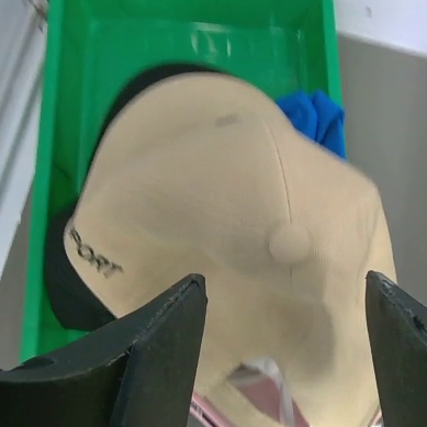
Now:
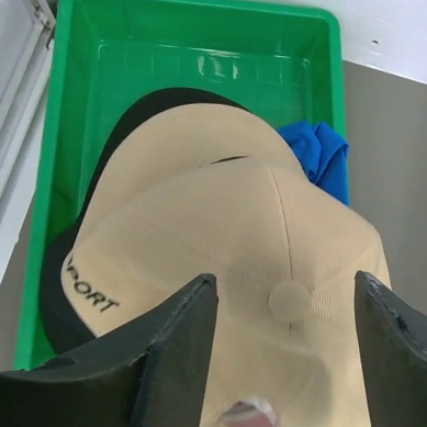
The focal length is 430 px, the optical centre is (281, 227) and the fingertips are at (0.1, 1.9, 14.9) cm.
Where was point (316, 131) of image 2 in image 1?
[313, 100]
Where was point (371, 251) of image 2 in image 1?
[369, 201]
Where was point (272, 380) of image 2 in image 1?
[275, 332]
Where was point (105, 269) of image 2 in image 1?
[107, 232]
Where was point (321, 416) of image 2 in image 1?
[325, 364]
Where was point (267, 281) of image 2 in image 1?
[267, 228]
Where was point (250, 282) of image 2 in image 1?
[250, 231]
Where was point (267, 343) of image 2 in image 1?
[268, 292]
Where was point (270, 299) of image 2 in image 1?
[270, 244]
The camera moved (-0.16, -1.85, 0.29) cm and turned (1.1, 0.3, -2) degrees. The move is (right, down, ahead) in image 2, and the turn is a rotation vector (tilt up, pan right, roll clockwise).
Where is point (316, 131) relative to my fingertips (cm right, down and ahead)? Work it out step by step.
Match in image 1: (313, 100)
Lens distortion: small
Corrected for the turn = (313, 100) rotated by (-1.1, -0.3, 2) degrees = (315, 110)
Shift in y = 110 - 131 = -21 px
Pixels from centre = 110 - 227 = -117 px
Depth = (focal length * move down - pixels from centre * move ahead) / shift = (430 * (-1.85) - (-117) * 0.29) / (-21) = (-795.5 - (-33.93)) / (-21) = -761.57 / (-21) = 36.3 cm
Right of the camera = (x - centre x) * depth / focal length = (316 - 281) * 36.3 / 430 = 3.0 cm
Down from the camera = (y - centre y) * depth / focal length = (131 - 227) * 36.3 / 430 = -8.1 cm
From the fingertips = (right, down, depth) - fingertips = (3.0, -8.1, 36.3) - (0.1, 1.9, 14.9) = (2.9, -10.0, 21.4) cm
If I closed now, would that point be between the fingertips? no
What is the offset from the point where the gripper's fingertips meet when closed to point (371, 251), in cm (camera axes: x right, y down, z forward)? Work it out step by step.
Match in image 1: (369, 201)
Lens distortion: small
Corrected for the turn = (369, 201) rotated by (-1.1, -0.3, 2) degrees = (367, 212)
Shift in y = 212 - 251 = -39 px
Pixels from centre = 212 - 227 = -15 px
Depth = (focal length * move down - pixels from centre * move ahead) / shift = (430 * (-1.85) - (-15) * 0.29) / (-39) = (-795.5 - (-4.35)) / (-39) = -791.15 / (-39) = 20.3 cm
Right of the camera = (x - centre x) * depth / focal length = (371 - 281) * 20.3 / 430 = 4.2 cm
Down from the camera = (y - centre y) * depth / focal length = (251 - 227) * 20.3 / 430 = 1.1 cm
From the fingertips = (right, down, depth) - fingertips = (4.2, 1.1, 20.3) - (0.1, 1.9, 14.9) = (4.1, -0.8, 5.4) cm
If I closed now, would that point be between the fingertips? no
